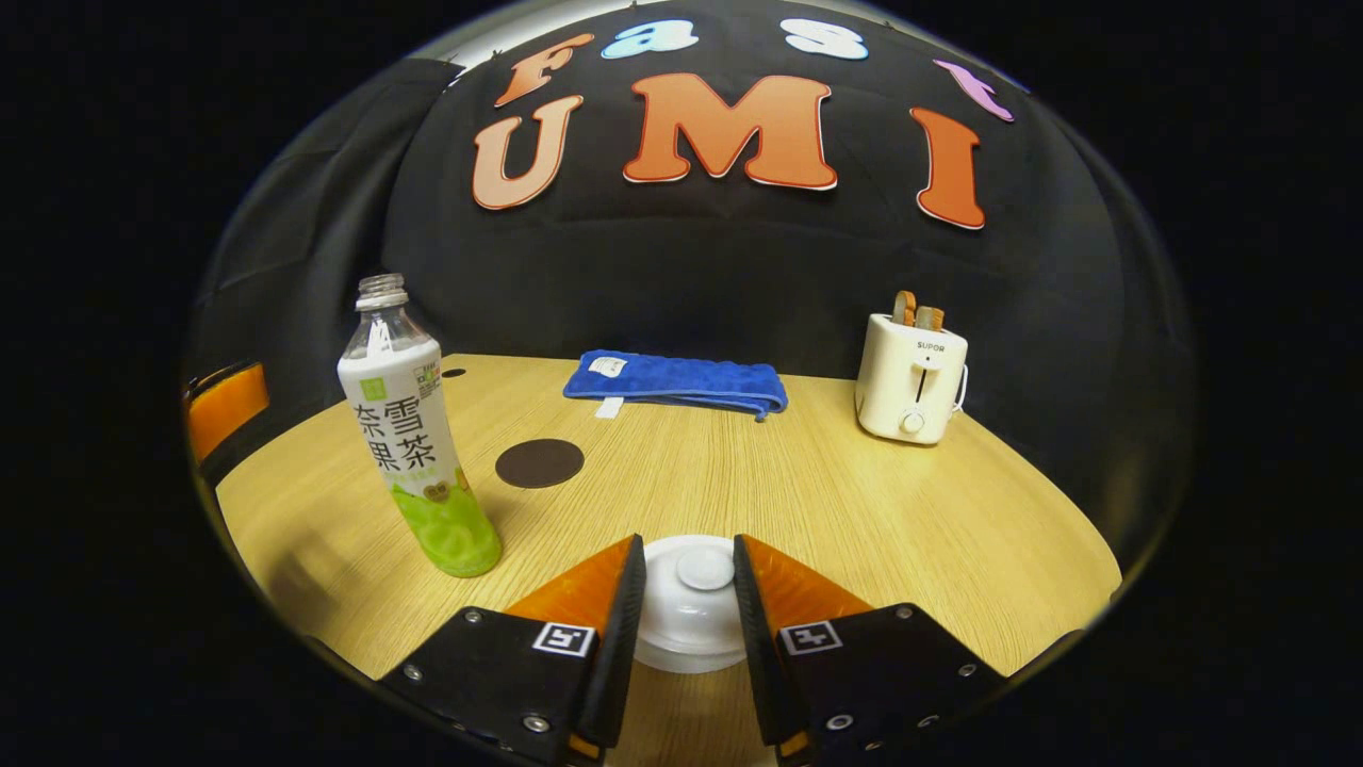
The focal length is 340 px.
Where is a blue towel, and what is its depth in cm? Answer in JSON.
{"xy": [618, 374], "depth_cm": 54.8}
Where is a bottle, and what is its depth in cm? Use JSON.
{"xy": [390, 360], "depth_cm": 10.5}
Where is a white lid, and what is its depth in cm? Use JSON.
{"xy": [688, 621], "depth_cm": 10.5}
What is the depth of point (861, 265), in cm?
51.7
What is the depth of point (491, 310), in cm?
65.2
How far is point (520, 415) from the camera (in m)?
0.429
